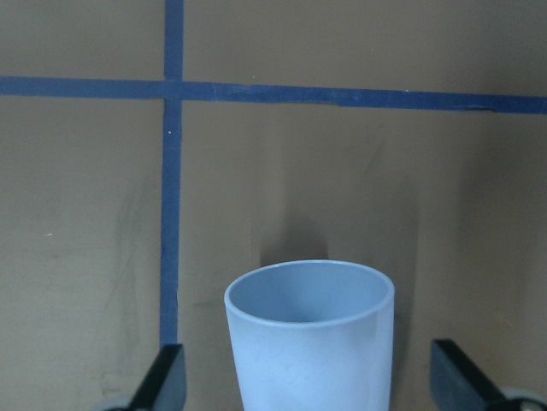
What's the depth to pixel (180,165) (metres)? 0.219 metres
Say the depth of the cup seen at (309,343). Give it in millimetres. 153 millimetres
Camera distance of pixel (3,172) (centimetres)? 21.5 centimetres
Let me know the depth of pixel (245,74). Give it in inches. 8.6 inches
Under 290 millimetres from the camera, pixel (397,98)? Yes
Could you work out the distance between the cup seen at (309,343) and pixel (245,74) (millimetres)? 144 millimetres
